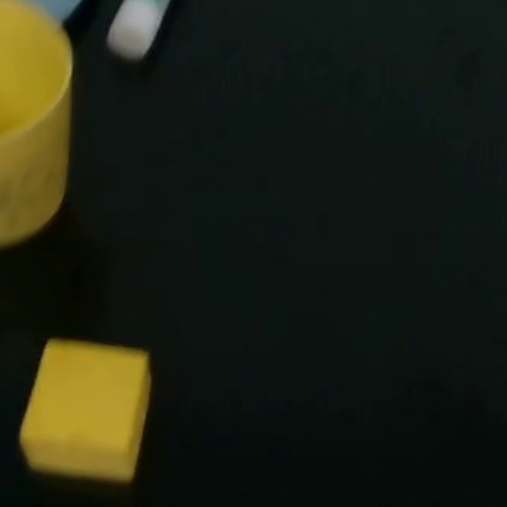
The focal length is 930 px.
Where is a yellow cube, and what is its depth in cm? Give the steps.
Location: (87, 410)
Opposite edges: (75, 475), (96, 345)
Size in pixels = sqrt((96 - 75)**2 + (475 - 345)**2) = 132 px
Physical size ~ 4.4 cm
Depth = focal length * physical size / size in pixels = 930 * 4.4 / 132 = 31.0 cm
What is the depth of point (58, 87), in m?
0.368
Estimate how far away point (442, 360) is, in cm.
38.3
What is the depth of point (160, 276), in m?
0.389
